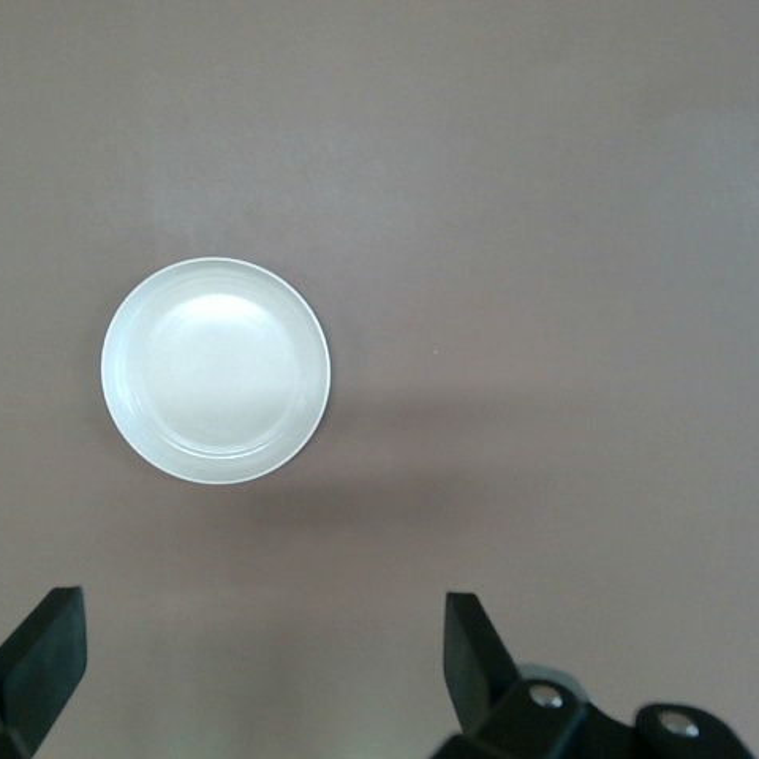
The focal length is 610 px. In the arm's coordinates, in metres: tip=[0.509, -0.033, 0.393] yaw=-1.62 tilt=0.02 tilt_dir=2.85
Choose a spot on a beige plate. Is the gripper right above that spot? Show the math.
Beige plate: pixel (215, 370)
Going straight down, the gripper lands at: (296, 391)
Gap right in the image ≈ -0.072 m
Gap up in the image ≈ 0.019 m
Image right, in the arm's axes = (cos(yaw), sin(yaw)) = (cos(-1.62), sin(-1.62)) = (-0.049, -0.999)
Image up, in the arm's axes = (-sin(yaw), cos(yaw)) = (0.999, -0.049)
Move = gap right × image right + gap up × image up = -0.072 × (-0.049, -0.999) + 0.019 × (0.999, -0.049) = (0.023, 0.071) m
New position = tip + move = (0.509, -0.033) + (0.023, 0.071) = (0.532, 0.038) m
Length of the move = √(0.023² + 0.071²) = 0.075 m
Lined up (within 0.02 m)? 0.075 ≥ 0.02, so no
